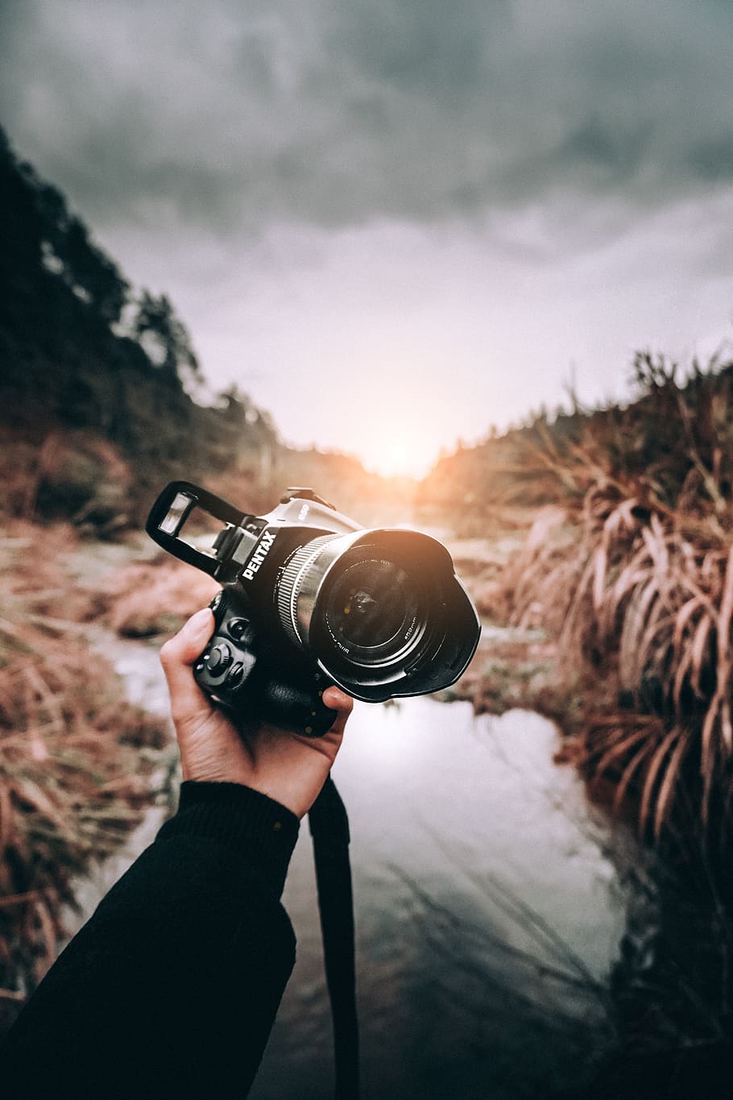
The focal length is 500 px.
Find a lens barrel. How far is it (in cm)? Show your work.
Pixel: (378, 612)
Endpoints: (283, 570), (473, 651)
Apparent span = √((473 - 283)² + (651 - 570)²) = 207 px
Actual span ≈ 11.2 cm
Distance from the camera = focal length × actual span / apparent span = 500 × 11.2 / 207 = 27.1 cm
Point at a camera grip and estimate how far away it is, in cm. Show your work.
Pixel: (258, 678)
Endpoints: (211, 638), (326, 732)
Apparent span = √((326 - 211)² + (732 - 638)²) = 149 px
Actual span ≈ 8.8 cm
Distance from the camera = focal length × actual span / apparent span = 500 × 8.8 / 149 = 29.5 cm
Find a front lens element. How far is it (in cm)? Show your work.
Pixel: (371, 609)
Endpoints: (362, 660), (382, 559)
Apparent span = √((382 - 362)² + (660 - 559)²) = 103 px
Actual span ≈ 5.7 cm
Distance from the camera = focal length × actual span / apparent span = 500 × 5.7 / 103 = 27.7 cm
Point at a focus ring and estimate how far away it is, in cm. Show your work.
Pixel: (296, 584)
Endpoints: (285, 632), (313, 539)
Apparent span = √((313 - 285)² + (632 - 539)²) = 97 px
Actual span ≈ 5.5 cm
Distance from the camera = focal length × actual span / apparent span = 500 × 5.5 / 97 = 28.4 cm
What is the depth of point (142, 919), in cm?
20.4
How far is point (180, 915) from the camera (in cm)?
20.6
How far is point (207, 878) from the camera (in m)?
0.220
